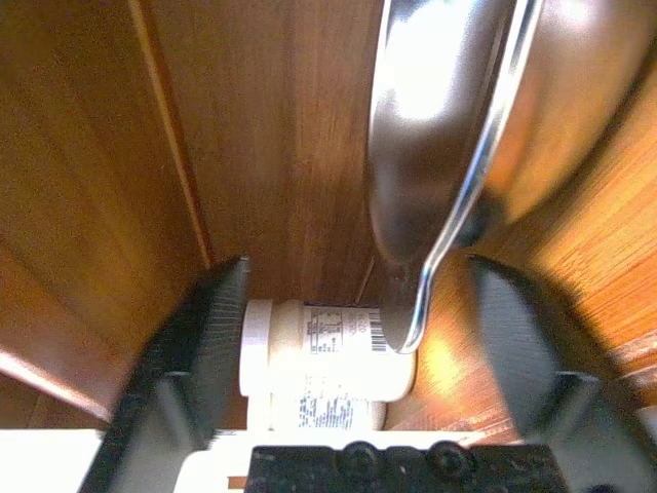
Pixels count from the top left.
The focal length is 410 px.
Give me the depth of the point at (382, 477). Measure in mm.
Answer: Around 62 millimeters
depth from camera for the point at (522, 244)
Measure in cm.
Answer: Around 10.2 centimeters
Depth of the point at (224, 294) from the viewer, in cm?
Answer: Around 9.3 centimeters
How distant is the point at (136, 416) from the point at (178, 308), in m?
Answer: Around 0.027 meters
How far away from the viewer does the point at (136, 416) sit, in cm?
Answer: Around 6.3 centimeters
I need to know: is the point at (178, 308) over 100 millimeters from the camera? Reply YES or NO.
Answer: NO
